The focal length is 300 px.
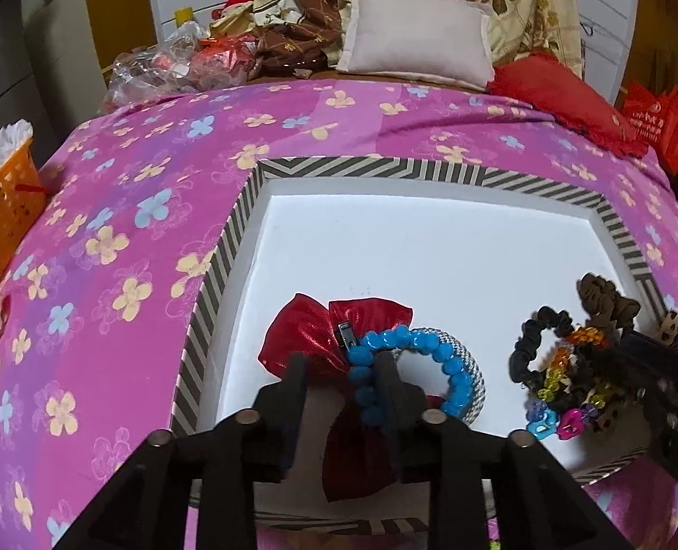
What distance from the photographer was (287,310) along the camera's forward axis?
154mm

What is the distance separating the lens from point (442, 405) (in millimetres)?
123

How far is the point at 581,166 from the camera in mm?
300

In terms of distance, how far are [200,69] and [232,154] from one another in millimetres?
500

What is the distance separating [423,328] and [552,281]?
0.379 ft

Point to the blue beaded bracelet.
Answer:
(408,369)

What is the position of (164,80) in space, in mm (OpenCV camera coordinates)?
(-460, -517, 553)

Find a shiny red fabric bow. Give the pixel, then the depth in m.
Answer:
(304, 340), 0.142 m

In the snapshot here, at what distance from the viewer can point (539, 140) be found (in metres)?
0.334

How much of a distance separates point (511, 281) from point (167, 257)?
25.0 cm

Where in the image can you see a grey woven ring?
(476, 375)

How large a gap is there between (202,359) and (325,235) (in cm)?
11.6

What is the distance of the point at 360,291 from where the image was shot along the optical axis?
0.578 ft

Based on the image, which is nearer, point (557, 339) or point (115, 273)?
point (557, 339)

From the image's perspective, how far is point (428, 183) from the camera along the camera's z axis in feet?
0.711

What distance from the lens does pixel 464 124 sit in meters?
0.330

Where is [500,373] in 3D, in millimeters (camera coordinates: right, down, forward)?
(90, 55, 141)

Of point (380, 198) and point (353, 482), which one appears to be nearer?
point (353, 482)

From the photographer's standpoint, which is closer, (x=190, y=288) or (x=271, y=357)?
(x=271, y=357)

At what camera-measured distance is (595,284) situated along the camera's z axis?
157 millimetres
